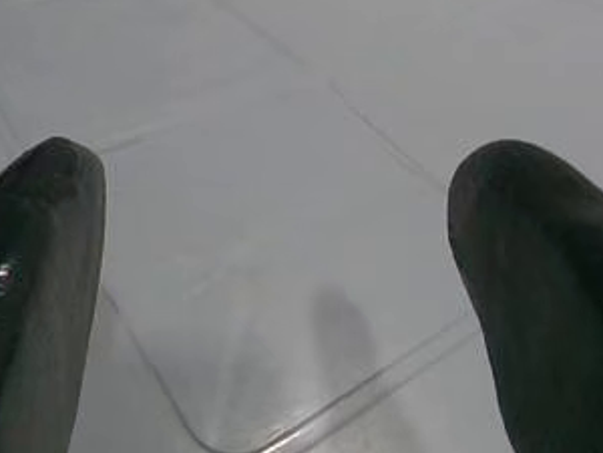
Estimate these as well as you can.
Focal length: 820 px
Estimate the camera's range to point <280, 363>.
17.7 centimeters

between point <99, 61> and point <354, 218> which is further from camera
point <99, 61>

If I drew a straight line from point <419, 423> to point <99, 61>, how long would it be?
16.9 centimeters

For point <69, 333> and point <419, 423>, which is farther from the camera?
point <419, 423>

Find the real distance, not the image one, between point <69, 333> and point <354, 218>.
14.6 centimeters

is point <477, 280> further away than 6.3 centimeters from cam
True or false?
true

